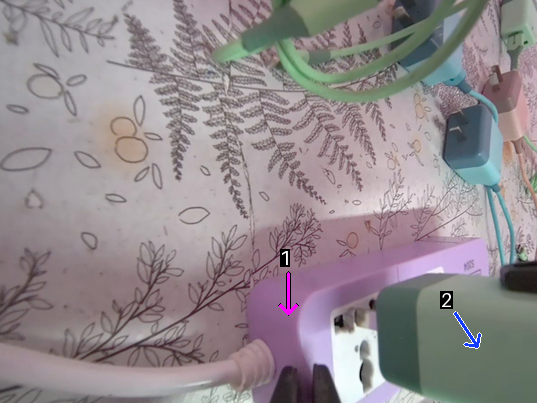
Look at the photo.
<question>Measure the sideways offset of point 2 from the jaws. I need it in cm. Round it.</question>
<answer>Right: 4 cm.</answer>
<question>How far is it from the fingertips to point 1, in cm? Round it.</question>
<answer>2 cm.</answer>
